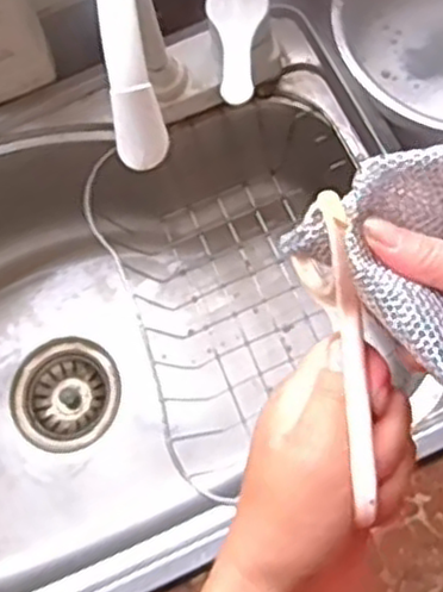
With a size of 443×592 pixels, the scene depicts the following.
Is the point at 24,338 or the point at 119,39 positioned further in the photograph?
the point at 24,338

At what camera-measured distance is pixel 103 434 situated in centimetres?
84.4

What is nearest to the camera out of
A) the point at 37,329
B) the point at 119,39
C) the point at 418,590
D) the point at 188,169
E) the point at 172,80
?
the point at 119,39

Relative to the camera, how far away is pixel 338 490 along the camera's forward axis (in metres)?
0.330

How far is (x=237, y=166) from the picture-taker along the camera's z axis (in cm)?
78.7

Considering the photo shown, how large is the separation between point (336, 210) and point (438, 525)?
343 mm

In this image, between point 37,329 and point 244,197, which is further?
point 37,329

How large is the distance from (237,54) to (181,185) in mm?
194

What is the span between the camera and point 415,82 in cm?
68.8

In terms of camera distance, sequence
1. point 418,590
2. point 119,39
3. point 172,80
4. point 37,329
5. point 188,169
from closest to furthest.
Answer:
1. point 119,39
2. point 418,590
3. point 172,80
4. point 188,169
5. point 37,329

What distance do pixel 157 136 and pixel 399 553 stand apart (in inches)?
13.45

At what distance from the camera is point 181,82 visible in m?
0.684

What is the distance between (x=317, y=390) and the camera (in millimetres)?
349

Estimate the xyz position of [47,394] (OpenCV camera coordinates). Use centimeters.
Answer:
(-17.8, 9.7, 87.0)

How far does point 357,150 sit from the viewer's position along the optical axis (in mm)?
703

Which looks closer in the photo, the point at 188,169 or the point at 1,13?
the point at 1,13

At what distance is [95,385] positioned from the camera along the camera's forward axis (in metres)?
0.872

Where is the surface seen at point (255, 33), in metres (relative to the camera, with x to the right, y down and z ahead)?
(0.027, -0.210, 0.639)

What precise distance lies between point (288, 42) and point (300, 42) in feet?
0.038

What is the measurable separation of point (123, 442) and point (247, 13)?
1.423ft

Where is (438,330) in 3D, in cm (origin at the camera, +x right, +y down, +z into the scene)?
(8.5, 1.3, 32.6)

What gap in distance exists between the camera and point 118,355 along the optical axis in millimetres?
869

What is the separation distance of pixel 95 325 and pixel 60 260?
0.078 metres
